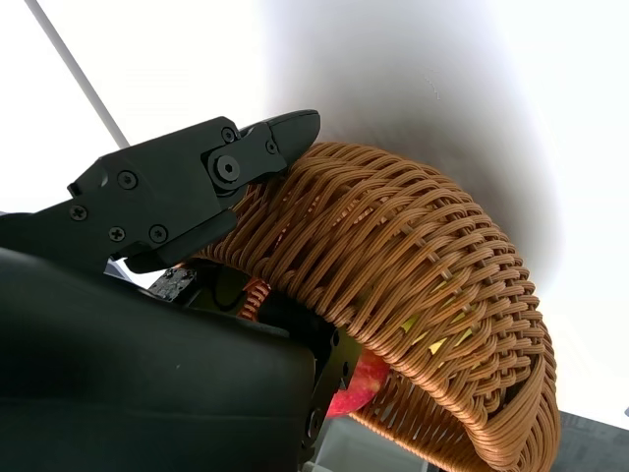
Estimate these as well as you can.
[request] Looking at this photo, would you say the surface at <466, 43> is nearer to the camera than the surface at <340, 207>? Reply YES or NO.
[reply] NO
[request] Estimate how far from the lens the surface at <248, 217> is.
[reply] 0.118 m
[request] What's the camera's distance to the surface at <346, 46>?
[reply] 0.177 m
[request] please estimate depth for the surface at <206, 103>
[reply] 0.243 m
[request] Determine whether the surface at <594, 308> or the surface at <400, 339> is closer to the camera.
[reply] the surface at <400, 339>
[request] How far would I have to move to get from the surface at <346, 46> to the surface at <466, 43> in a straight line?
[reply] 0.053 m
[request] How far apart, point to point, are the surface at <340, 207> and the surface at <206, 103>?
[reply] 0.171 m
